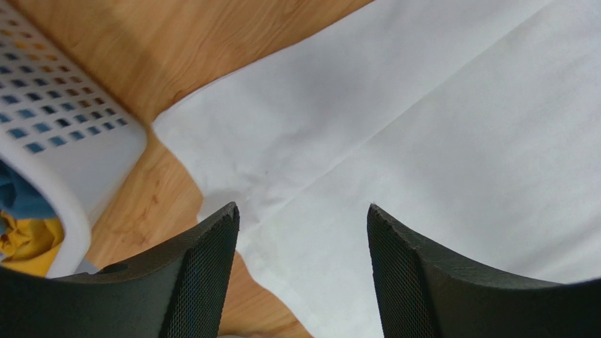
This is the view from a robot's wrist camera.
Which is farther away in this picture, pixel (125, 96) or pixel (156, 223)?
[A] pixel (156, 223)
[B] pixel (125, 96)
=> A
Which is farther away in this picture, pixel (238, 204) or pixel (314, 153)?
[A] pixel (314, 153)
[B] pixel (238, 204)
=> B
How much is the distance from pixel (348, 186) to pixel (314, 153)?
[A] 0.008 metres
[B] 0.004 metres
[C] 0.016 metres
[D] 0.034 metres
=> D
What is the distance between the camera and pixel (348, 186)?
[A] 0.117 metres
[B] 0.223 metres
[C] 0.032 metres
[D] 0.061 metres
=> B
Camera distance of pixel (457, 241)?
[A] 0.419 metres
[B] 0.801 metres
[C] 1.533 metres
[D] 0.219 metres
=> D
Camera-to-pixel (522, 273) range?
[A] 0.130 metres
[B] 0.215 metres
=> B
Please give distance of pixel (156, 223) from pixel (125, 96).
[A] 0.214 metres
[B] 0.355 metres
[C] 0.129 metres
=> C
